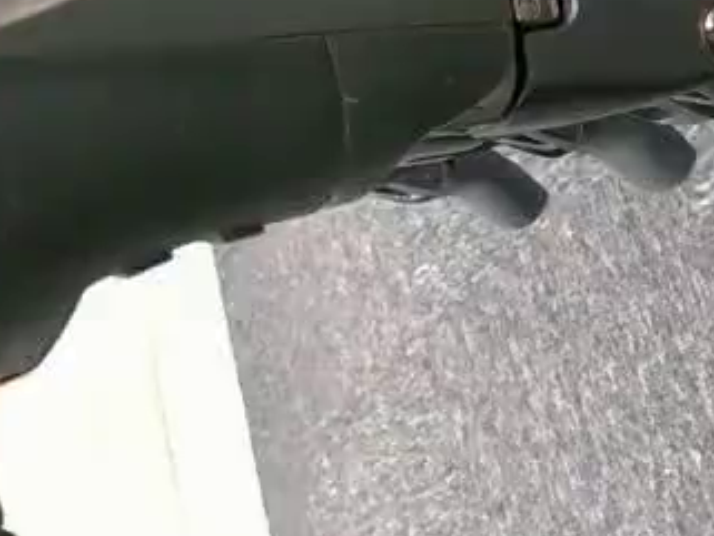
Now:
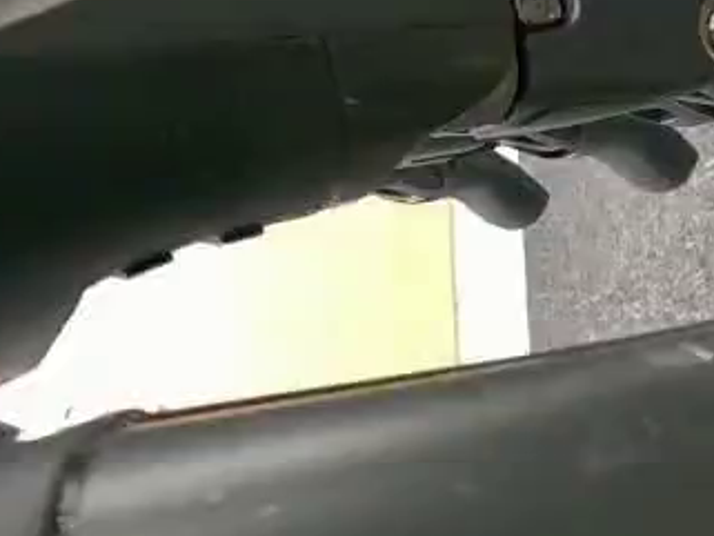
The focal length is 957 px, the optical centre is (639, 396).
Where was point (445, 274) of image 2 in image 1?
[154, 424]
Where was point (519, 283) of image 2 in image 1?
[237, 423]
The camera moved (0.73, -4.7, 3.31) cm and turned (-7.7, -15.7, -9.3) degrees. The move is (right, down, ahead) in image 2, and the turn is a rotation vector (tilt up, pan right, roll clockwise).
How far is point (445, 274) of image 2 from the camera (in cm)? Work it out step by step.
Match in image 1: (154, 424)
Lens distortion: small
With the camera's turn undone = (154, 424) rotated by (7.7, 15.7, 9.3) degrees = (458, 246)
Disparity in y = 246 - 274 = -28 px
Pixels from centre = 246 - 396 = -150 px
Depth = (focal length * move down - pixels from centre * move ahead) / disparity = (957 * (-4.7) - (-150) * 3.31) / (-28) = (-4497.9 - (-496.5)) / (-28) = -4001.4 / (-28) = 142.9 cm
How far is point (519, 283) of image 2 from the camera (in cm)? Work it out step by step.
Match in image 1: (237, 423)
Lens distortion: small
With the camera's turn undone = (237, 423) rotated by (7.7, 15.7, 9.3) degrees = (528, 255)
Disparity in y = 255 - 283 = -28 px
Pixels from centre = 255 - 396 = -141 px
Depth = (focal length * move down - pixels from centre * move ahead) / disparity = (957 * (-4.7) - (-141) * 3.31) / (-28) = (-4497.9 - (-466.71)) / (-28) = -4031.19 / (-28) = 144.0 cm
